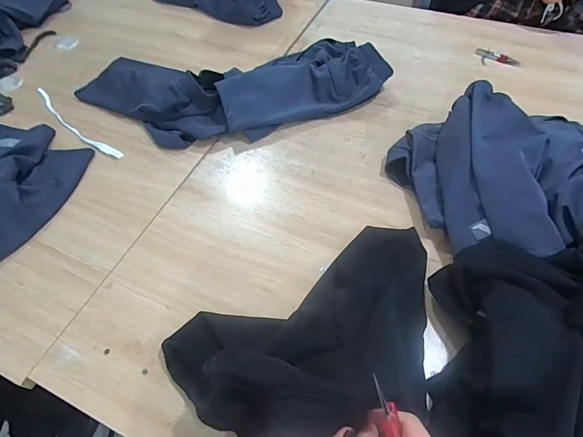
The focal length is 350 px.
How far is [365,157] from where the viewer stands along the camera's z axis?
2.248ft

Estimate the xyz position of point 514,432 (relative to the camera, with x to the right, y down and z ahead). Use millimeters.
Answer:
(214, 206, 339)

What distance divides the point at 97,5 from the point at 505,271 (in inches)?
49.81

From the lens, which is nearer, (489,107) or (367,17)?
(489,107)

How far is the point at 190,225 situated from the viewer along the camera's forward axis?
621mm

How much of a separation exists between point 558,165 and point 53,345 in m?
0.79

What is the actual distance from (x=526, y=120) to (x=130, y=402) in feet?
2.31

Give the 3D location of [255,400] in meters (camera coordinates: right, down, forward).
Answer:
(-0.031, 0.156, 0.303)

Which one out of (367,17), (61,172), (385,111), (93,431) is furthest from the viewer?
(93,431)

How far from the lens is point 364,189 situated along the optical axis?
643mm

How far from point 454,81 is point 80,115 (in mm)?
850

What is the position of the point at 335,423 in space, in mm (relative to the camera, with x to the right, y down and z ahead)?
(35, 164, 282)

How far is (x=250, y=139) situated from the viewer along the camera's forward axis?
2.380 feet

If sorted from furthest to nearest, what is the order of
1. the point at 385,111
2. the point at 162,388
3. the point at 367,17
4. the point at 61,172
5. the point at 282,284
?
the point at 367,17, the point at 385,111, the point at 61,172, the point at 282,284, the point at 162,388

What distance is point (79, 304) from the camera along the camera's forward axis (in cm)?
53.9

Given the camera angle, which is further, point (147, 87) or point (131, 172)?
point (147, 87)

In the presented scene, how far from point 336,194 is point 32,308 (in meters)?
0.52

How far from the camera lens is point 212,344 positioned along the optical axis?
0.47 metres

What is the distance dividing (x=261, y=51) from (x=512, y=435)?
918 mm

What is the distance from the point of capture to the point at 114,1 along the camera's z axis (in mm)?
1060

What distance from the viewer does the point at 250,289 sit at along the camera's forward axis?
539 millimetres

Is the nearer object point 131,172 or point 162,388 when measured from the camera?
point 162,388

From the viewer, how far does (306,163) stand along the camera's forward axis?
68.8cm
